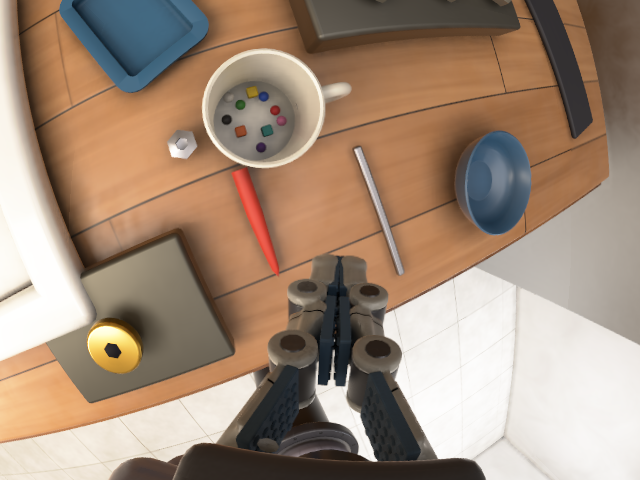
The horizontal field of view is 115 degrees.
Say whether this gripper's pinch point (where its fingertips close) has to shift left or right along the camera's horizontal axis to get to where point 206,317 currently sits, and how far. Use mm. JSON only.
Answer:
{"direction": "left", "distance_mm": 116}

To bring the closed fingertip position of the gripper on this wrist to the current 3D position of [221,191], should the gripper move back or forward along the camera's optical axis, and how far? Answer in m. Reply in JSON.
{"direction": "forward", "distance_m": 0.157}

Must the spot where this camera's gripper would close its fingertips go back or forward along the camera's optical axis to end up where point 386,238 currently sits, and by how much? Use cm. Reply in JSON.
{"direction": "forward", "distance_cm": 21.5}

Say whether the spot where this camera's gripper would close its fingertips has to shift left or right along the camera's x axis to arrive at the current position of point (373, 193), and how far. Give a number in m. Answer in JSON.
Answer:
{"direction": "right", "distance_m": 0.049}

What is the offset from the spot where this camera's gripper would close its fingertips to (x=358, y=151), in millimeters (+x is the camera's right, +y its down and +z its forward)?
(32, -115, 180)

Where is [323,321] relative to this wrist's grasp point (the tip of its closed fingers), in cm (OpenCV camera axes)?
(-0.6, 0.3, -3.5)

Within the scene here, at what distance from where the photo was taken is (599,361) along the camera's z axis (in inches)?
47.44

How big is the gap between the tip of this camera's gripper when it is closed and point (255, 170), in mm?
199

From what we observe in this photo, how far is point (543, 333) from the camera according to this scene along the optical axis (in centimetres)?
163.8

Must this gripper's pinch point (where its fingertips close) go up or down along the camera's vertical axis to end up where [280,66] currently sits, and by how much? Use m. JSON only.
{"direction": "up", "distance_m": 0.162}

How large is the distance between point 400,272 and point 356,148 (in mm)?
153

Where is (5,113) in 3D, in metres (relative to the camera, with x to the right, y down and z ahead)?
(-0.285, -0.115, 0.172)

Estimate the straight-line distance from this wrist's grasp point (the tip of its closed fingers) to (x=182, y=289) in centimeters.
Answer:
19.2

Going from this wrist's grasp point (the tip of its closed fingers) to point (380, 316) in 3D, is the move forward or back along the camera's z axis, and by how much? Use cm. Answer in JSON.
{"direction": "back", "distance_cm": 2.2}

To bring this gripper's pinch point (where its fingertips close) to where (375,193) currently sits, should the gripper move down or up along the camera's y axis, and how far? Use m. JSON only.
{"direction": "up", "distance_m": 0.073}

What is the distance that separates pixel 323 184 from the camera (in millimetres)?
324

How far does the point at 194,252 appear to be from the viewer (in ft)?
0.985

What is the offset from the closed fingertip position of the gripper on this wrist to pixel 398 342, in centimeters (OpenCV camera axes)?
(40.3, 51.3, 144.3)
